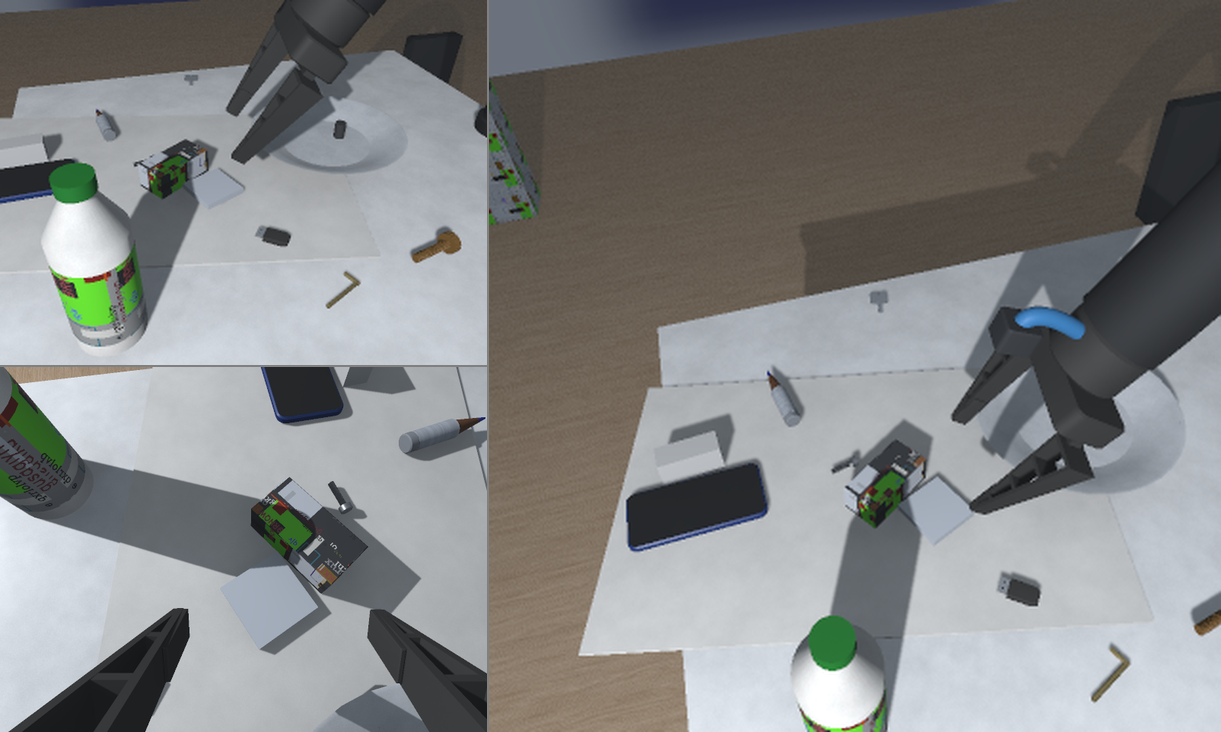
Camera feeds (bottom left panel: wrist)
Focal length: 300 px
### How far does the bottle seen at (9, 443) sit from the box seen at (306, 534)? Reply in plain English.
The bottle seen at (9, 443) lies at a distance from the box seen at (306, 534) of about 19.7 centimeters.

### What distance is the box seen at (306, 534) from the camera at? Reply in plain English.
The box seen at (306, 534) has a depth from the camera of 22.1 centimeters.

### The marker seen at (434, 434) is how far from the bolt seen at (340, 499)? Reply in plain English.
Measured in 3D, the distance from the bolt seen at (340, 499) to the marker seen at (434, 434) is 11.1 centimeters.

